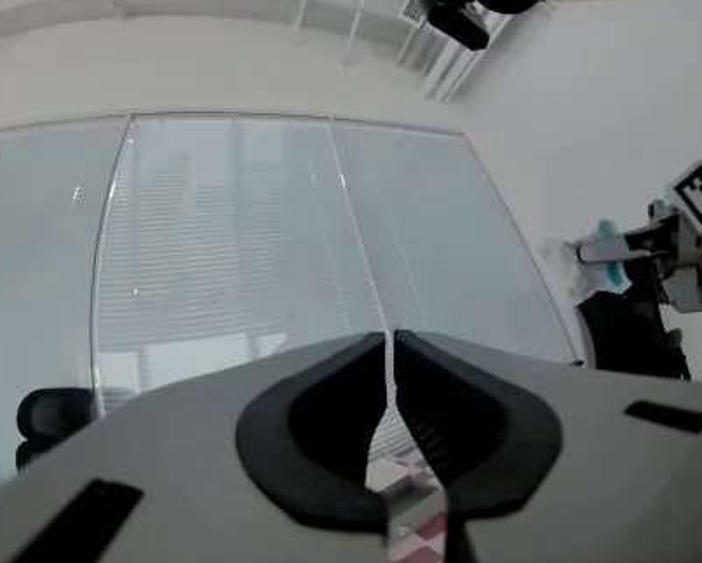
Prompt: Estimate depth: point (532, 105). In cm, please. Tell me briefly.
Response: 131.4 cm, roughly.

Prompt: Give me the depth of point (593, 133). In cm, please. Answer in a sentence.
Response: Point (593, 133) sits about 100.1 cm away.

Prompt: Which is farther from the spot the photo was taken from, point (403, 304) or point (579, 333)? Tell me briefly.
Response: point (579, 333)

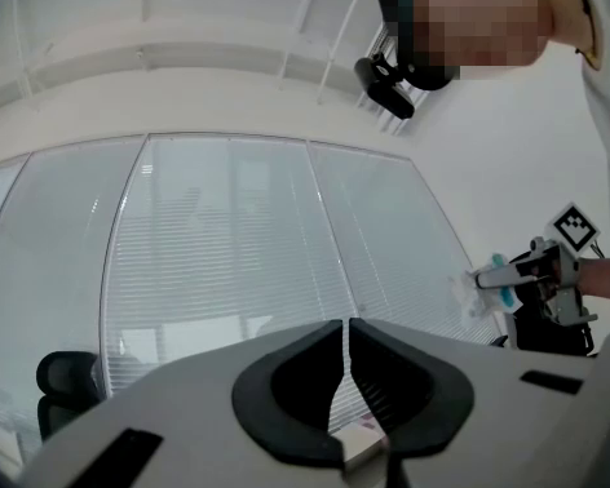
Prompt: Estimate depth: point (495, 162). In cm, please. Tell me briefly.
Response: 101.7 cm, roughly.

Prompt: Give me the depth of point (296, 287). In cm, please. Answer in a sentence.
Response: Point (296, 287) sits about 87.5 cm away.

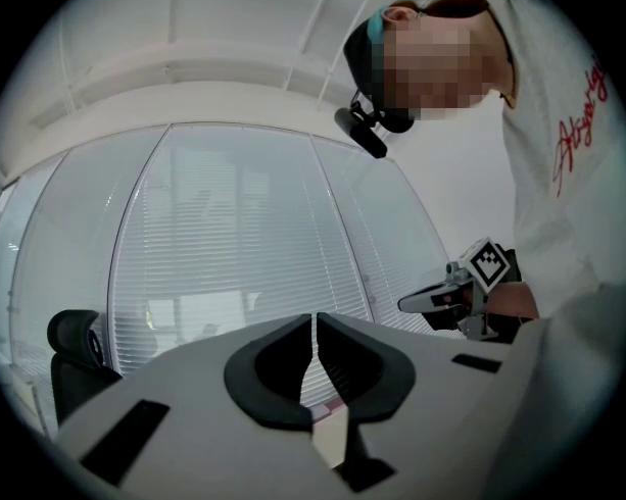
Prompt: Estimate depth: point (325, 136). In cm, please. Tell me briefly.
Response: 116.8 cm, roughly.

Prompt: Give me the depth of point (419, 225). In cm, please. Answer in a sentence.
Response: Point (419, 225) sits about 118.3 cm away.

